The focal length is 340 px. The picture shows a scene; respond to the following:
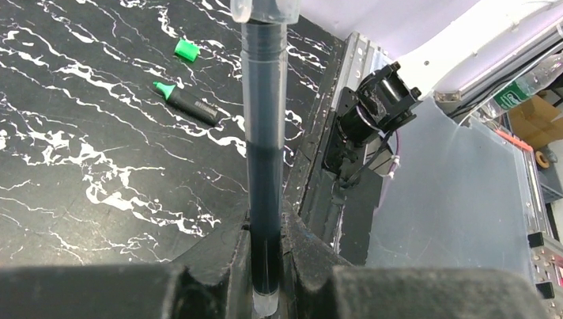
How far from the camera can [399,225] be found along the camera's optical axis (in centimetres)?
56.4

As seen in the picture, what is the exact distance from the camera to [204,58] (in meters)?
0.534

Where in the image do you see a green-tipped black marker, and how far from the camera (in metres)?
(190, 105), 0.465 metres

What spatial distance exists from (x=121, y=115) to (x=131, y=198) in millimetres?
111

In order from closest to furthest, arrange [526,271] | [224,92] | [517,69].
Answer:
[224,92], [526,271], [517,69]

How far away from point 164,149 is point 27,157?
146 mm

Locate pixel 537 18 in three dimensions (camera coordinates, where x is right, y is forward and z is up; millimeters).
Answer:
(487, 661, 268)

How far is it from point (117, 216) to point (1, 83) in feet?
0.662

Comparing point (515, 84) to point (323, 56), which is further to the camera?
point (515, 84)

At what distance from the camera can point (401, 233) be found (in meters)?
0.557

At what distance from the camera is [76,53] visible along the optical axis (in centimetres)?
43.4

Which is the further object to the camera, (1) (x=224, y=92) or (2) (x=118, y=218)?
(1) (x=224, y=92)

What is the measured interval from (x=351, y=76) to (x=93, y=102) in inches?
18.77

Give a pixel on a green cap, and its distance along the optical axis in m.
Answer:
[187,49], 0.509 m

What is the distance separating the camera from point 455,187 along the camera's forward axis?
0.687m

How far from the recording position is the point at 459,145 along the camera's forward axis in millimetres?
765

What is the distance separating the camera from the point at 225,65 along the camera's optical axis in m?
0.547

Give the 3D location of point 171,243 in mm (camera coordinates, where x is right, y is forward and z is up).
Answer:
(-124, 381, -95)

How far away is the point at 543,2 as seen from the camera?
0.388 metres

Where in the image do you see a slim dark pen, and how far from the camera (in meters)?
(264,127), 0.087 meters
